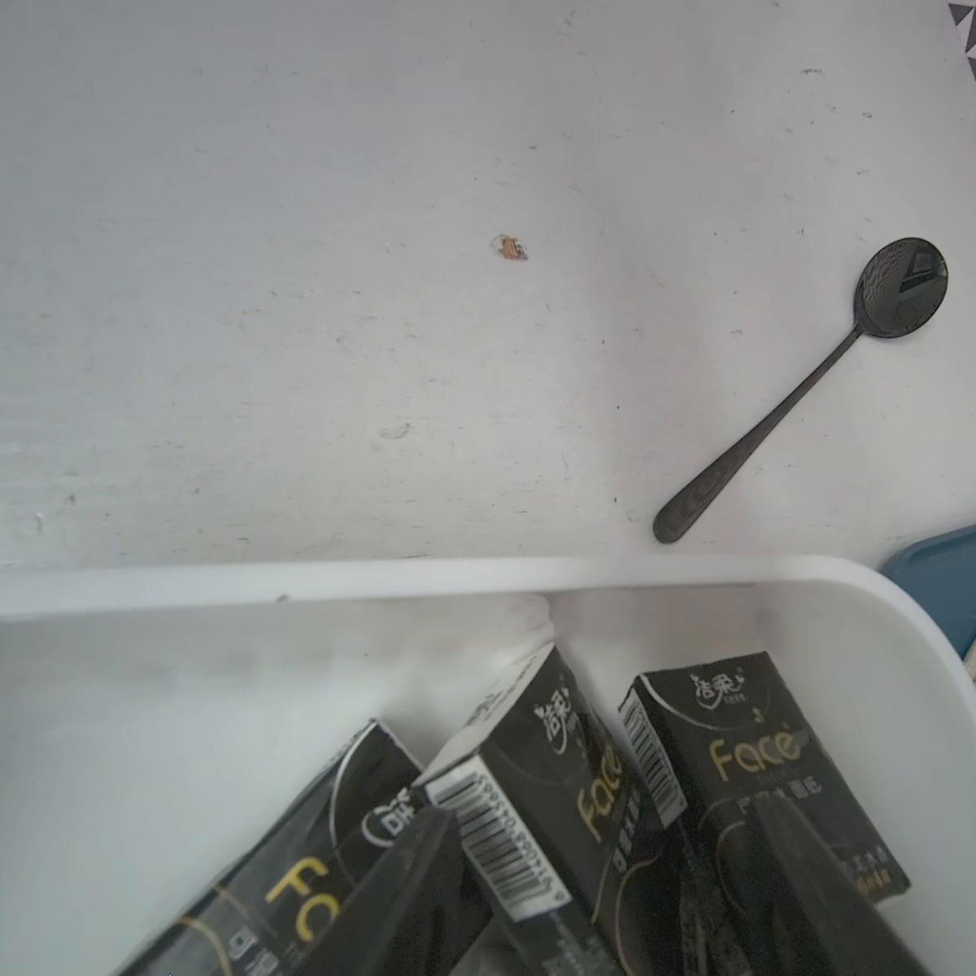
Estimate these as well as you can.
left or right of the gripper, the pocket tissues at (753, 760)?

right

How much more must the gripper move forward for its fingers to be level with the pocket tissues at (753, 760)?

around 0.8 inches

